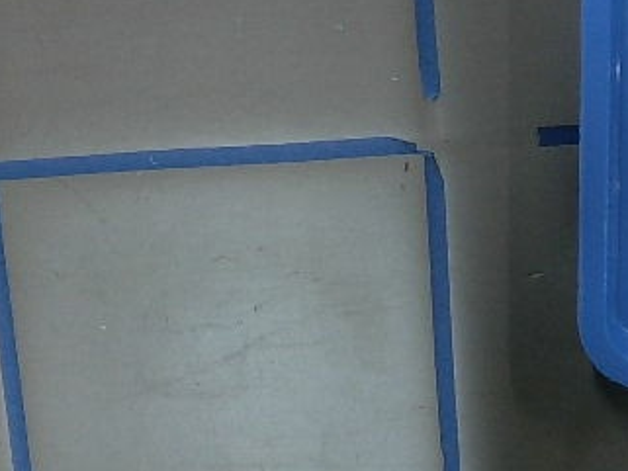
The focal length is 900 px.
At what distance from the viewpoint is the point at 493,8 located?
469mm

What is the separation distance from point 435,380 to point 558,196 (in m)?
0.121

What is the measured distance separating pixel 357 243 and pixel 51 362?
0.183 m

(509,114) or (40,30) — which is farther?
(40,30)

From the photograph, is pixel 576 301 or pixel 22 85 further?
pixel 22 85

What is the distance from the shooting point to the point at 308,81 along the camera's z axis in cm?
48.8

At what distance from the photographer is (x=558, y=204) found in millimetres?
474

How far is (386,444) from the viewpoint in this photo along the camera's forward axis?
502mm

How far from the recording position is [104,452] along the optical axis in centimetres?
52.7

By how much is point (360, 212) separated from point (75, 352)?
178mm

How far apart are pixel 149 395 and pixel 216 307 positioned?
63mm

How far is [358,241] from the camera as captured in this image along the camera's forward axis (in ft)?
1.616

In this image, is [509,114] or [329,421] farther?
[329,421]

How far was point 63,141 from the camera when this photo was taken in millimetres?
512

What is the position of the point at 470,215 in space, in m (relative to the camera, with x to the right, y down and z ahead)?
(0.084, -0.011, 0.481)

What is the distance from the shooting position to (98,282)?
51.7 cm

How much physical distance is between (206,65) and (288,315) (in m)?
0.141

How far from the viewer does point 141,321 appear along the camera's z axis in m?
0.516

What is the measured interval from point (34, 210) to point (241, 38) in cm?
14.7

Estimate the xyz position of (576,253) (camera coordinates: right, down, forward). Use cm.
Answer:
(14.1, 0.9, 47.5)

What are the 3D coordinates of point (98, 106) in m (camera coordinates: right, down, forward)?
(-0.113, -0.069, 0.507)
